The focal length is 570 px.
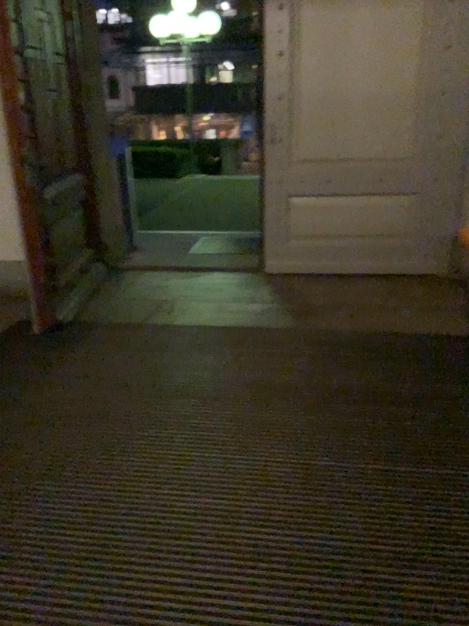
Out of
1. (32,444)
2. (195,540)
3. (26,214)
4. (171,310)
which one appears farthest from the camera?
(171,310)

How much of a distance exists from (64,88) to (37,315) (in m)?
1.89

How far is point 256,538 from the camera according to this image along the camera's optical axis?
1.95m

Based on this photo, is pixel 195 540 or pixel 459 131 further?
pixel 459 131

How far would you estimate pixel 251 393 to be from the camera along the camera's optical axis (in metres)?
2.90

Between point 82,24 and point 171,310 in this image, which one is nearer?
point 171,310

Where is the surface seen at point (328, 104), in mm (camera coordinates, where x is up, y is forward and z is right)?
(1579, 4350, 716)

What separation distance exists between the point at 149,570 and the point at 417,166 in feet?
11.9

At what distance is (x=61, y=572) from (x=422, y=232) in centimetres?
370

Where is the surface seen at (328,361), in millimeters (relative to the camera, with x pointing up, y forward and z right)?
(-272, 3227, 531)

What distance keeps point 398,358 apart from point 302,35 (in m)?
2.53

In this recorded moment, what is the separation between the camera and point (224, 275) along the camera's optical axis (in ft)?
15.4

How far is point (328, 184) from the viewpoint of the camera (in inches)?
179

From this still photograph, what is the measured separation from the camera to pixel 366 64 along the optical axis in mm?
4218

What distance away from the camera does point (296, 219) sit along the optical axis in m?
4.66

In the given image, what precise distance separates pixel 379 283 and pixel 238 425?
230cm

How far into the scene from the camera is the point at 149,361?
3259 millimetres

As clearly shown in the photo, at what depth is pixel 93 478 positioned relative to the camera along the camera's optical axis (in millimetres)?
2259

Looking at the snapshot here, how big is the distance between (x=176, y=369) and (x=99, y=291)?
4.82ft

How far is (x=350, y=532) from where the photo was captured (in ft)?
6.45

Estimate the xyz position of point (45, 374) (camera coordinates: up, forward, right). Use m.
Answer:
(-0.34, 3.12, -1.03)

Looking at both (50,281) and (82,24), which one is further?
(82,24)

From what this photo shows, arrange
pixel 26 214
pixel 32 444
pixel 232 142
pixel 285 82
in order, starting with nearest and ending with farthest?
pixel 32 444 < pixel 26 214 < pixel 285 82 < pixel 232 142
